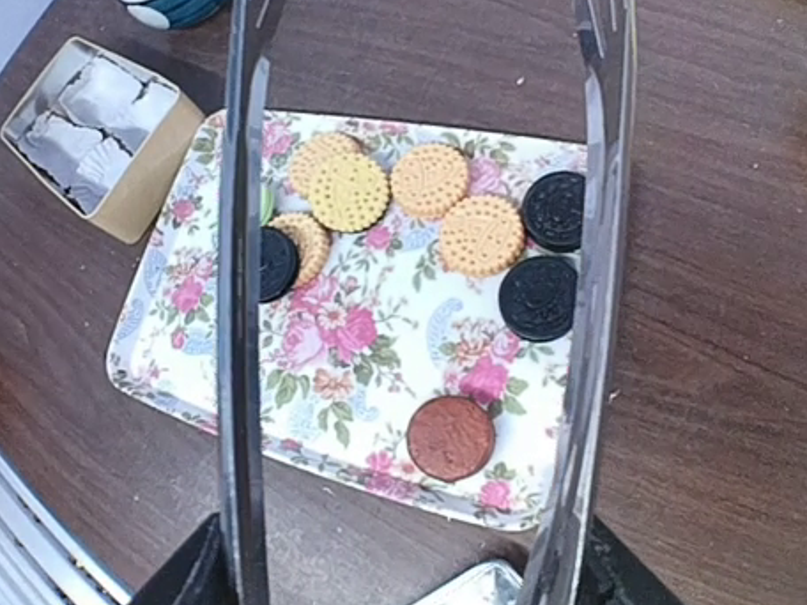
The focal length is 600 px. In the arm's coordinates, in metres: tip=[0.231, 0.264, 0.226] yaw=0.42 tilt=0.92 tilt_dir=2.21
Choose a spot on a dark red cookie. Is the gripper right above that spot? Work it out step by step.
Dark red cookie: pixel (450, 436)
Spot straight below the gripper: (520, 512)
Gap right in the image ≈ -0.032 m
Gap up in the image ≈ 0.042 m
Image right, in the arm's axes = (cos(yaw), sin(yaw)) = (cos(0.42), sin(0.42)) = (0.913, 0.408)
Image up, in the arm's axes = (-sin(yaw), cos(yaw)) = (-0.408, 0.913)
Move = gap right × image right + gap up × image up = -0.032 × (0.913, 0.408) + 0.042 × (-0.408, 0.913) = (-0.046, 0.025) m
Target = tip + move = (0.231, 0.264) + (-0.046, 0.025) = (0.185, 0.289) m
Length of the move = √((-0.046)² + 0.025²) = 0.052 m
Lined up (within 0.02 m)? 0.052 ≥ 0.02, so no
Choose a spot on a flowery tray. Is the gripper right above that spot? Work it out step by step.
Flowery tray: pixel (388, 331)
Spot straight below the gripper: (520, 512)
Gap right in the image ≈ -0.068 m
Gap up in the image ≈ 0.104 m
Image right, in the arm's axes = (cos(yaw), sin(yaw)) = (cos(0.42), sin(0.42)) = (0.913, 0.408)
Image up, in the arm's axes = (-sin(yaw), cos(yaw)) = (-0.408, 0.913)
Move = gap right × image right + gap up × image up = -0.068 × (0.913, 0.408) + 0.104 × (-0.408, 0.913) = (-0.105, 0.067) m
Target = tip + move = (0.231, 0.264) + (-0.105, 0.067) = (0.126, 0.331) m
Length of the move = √((-0.105)² + 0.067²) = 0.125 m
Lined up (within 0.02 m)? 0.125 ≥ 0.02, so no
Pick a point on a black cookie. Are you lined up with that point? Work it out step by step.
Black cookie: pixel (537, 291)
Spot straight below the gripper: (520, 512)
Gap right in the image ≈ 0.017 m
Gap up in the image ≈ 0.113 m
Image right, in the arm's axes = (cos(yaw), sin(yaw)) = (cos(0.42), sin(0.42)) = (0.913, 0.408)
Image up, in the arm's axes = (-sin(yaw), cos(yaw)) = (-0.408, 0.913)
Move = gap right × image right + gap up × image up = 0.017 × (0.913, 0.408) + 0.113 × (-0.408, 0.913) = (-0.031, 0.110) m
Target = tip + move = (0.231, 0.264) + (-0.031, 0.110) = (0.200, 0.374) m
Length of the move = √((-0.031)² + 0.110²) = 0.114 m
Lined up (within 0.02 m)? 0.114 ≥ 0.02, so no
